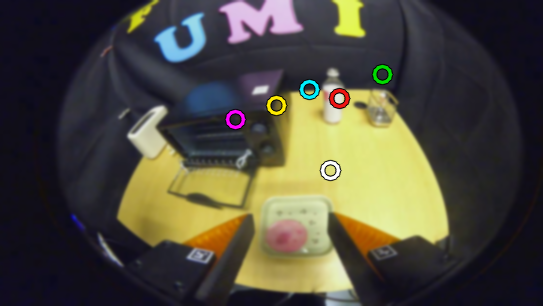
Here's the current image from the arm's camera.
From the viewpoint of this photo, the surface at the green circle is 23.9 in away.
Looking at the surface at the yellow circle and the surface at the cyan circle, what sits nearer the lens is the surface at the yellow circle.
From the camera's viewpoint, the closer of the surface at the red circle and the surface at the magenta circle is the surface at the magenta circle.
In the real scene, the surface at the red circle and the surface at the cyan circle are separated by 17.2 in, point to point.
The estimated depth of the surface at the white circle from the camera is 14.2 in.
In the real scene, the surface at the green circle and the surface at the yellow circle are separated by 30.2 in, point to point.
